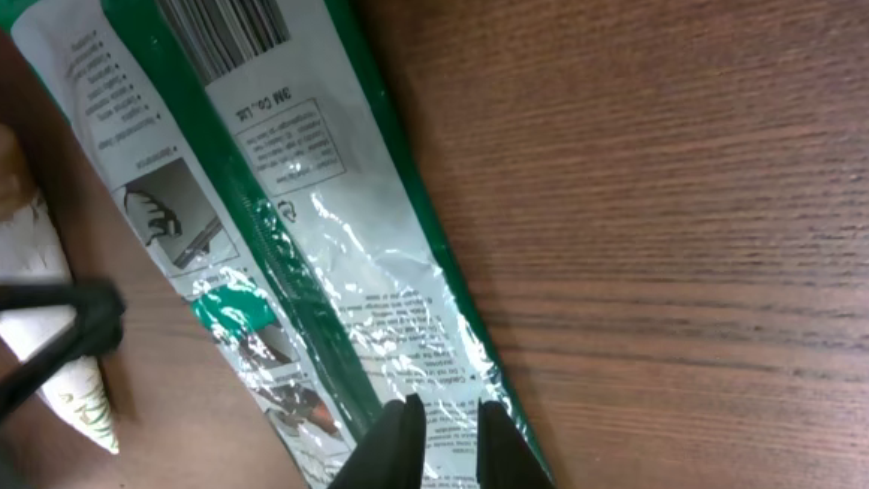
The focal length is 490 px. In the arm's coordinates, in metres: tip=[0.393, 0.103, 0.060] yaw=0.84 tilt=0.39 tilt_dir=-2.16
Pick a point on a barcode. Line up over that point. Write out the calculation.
Barcode: pixel (223, 14)
Where the gripper would land: (525, 266)
Offset right in the picture ≈ -0.085 m
Offset up in the picture ≈ 0.070 m
Picture right, in the arm's axes = (cos(yaw), sin(yaw)) = (cos(0.84), sin(0.84)) = (0.667, 0.745)
Picture up, in the arm's axes = (-sin(yaw), cos(yaw)) = (-0.745, 0.667)
Move = offset right × picture right + offset up × picture up = -0.085 × (0.667, 0.745) + 0.070 × (-0.745, 0.667) = (-0.109, -0.017) m
Target = tip + move = (0.393, 0.103) + (-0.109, -0.017) = (0.284, 0.086) m
Length of the move = √((-0.109)² + (-0.017)²) = 0.110 m
Already lined up (within 0.02 m)? 0.110 ≥ 0.02, so no
